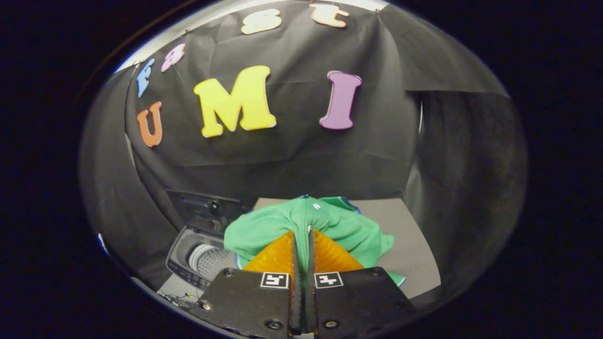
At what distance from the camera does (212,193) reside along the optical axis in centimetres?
78.4

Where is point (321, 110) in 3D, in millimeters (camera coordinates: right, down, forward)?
(67, -313, 592)

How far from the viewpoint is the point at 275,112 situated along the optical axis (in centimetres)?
58.7

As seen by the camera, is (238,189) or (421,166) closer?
(421,166)

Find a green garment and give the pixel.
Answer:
(330, 221)

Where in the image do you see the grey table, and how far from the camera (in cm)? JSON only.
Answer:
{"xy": [410, 245], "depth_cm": 32.9}

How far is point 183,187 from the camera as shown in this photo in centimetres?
75.9

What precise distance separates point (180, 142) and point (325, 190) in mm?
855

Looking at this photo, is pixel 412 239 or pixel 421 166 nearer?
pixel 412 239

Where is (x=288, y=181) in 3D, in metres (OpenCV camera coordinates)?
(-0.086, 0.036, 0.765)

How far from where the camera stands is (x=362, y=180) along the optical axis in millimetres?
770

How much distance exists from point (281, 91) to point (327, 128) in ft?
0.890

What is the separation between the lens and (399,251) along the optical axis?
1.044 ft

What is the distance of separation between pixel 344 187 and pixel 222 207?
593mm

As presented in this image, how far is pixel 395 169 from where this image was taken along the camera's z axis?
738 millimetres

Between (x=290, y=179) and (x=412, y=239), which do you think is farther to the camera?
(x=290, y=179)

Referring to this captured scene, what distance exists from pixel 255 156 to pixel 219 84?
43.4 centimetres

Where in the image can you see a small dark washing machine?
(188, 263)

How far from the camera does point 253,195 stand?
31.33 inches

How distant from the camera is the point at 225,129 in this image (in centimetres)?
60.8
